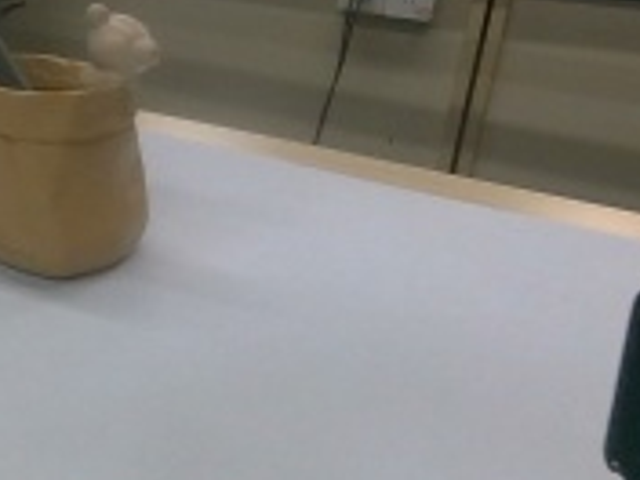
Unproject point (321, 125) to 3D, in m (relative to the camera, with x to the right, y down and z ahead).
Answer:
(-0.003, -0.227, 1.611)

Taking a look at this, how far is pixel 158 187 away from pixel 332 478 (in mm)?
229

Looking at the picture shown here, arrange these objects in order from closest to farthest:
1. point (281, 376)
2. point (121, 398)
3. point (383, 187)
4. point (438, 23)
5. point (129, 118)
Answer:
point (121, 398) < point (281, 376) < point (129, 118) < point (383, 187) < point (438, 23)

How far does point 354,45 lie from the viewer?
1.53 m

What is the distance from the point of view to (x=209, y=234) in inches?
14.79

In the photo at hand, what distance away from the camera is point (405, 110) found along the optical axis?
5.144ft

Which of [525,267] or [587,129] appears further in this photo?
[587,129]

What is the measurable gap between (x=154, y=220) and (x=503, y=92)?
123.4 centimetres

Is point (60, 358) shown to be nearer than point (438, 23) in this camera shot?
Yes

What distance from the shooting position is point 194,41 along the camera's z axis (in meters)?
1.59

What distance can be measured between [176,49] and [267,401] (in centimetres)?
144.8

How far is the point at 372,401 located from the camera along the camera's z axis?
274 mm

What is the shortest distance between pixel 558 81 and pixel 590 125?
0.315ft

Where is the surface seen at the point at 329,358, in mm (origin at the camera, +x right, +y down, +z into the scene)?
(2, 43, 293)

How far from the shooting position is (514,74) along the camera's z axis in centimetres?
150.6

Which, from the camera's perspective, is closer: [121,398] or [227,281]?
[121,398]

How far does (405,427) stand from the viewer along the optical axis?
10.34 inches

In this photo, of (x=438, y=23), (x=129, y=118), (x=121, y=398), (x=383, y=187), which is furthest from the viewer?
(x=438, y=23)

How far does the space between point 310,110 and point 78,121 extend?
132.1 centimetres

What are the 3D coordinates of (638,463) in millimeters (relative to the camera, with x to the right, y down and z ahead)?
(35, 25, 98)

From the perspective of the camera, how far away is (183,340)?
29.0cm

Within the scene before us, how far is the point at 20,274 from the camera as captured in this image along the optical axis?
31.6 centimetres

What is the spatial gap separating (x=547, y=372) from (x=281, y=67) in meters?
1.33
